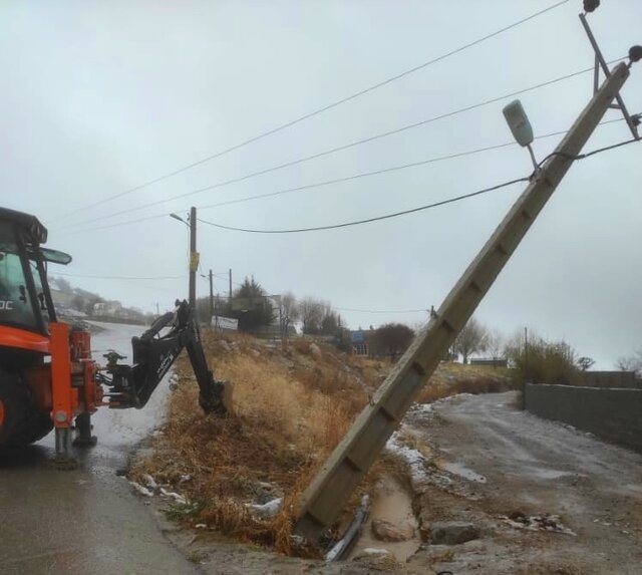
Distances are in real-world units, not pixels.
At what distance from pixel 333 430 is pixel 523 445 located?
8.49 m

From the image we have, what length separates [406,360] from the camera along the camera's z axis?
837 cm

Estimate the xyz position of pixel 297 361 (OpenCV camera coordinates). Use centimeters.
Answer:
(-128, 404, 3384)

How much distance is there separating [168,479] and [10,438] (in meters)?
1.90

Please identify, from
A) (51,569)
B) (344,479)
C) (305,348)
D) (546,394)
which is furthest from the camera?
(305,348)

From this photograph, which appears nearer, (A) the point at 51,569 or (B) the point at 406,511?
(A) the point at 51,569

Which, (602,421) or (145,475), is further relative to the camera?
(602,421)

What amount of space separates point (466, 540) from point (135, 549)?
467cm

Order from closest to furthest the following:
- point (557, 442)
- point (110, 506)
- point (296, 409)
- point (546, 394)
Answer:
point (110, 506), point (296, 409), point (557, 442), point (546, 394)

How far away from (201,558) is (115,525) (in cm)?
110

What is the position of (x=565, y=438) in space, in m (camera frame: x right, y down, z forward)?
(7.70, 4.74, 19.61)

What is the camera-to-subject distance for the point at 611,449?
1680 centimetres

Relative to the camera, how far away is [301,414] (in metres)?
14.1

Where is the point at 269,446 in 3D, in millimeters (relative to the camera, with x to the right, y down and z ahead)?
(-853, 2618, 10273)

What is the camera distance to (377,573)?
4867mm

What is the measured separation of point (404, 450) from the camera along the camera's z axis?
1521 centimetres

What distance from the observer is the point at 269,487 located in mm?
7949

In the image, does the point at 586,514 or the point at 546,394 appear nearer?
the point at 586,514

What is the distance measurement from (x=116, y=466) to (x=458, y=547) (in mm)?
4457

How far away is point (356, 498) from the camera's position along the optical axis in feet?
32.0

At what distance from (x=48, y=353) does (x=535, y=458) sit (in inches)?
477

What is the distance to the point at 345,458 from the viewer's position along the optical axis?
24.7ft

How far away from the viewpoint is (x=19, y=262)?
8078mm
